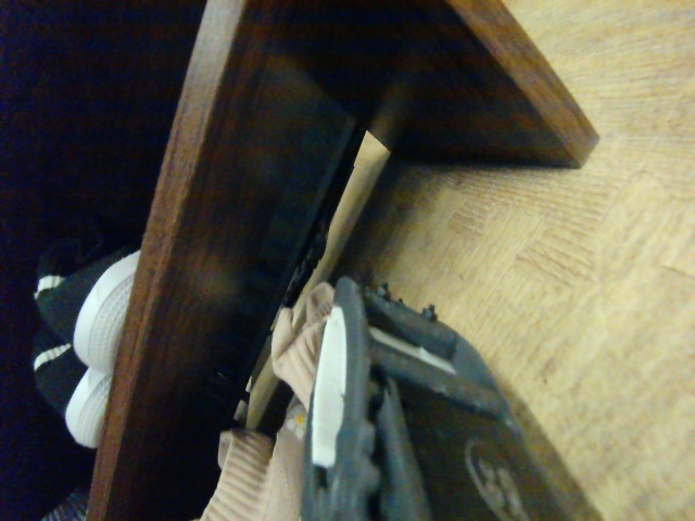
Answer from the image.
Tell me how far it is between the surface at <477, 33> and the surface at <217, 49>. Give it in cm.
around 7.3 cm
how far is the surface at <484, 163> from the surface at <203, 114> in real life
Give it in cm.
around 13.4 cm
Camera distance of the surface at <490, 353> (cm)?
around 10.8 cm
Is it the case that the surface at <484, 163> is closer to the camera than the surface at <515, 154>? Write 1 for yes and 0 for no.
0
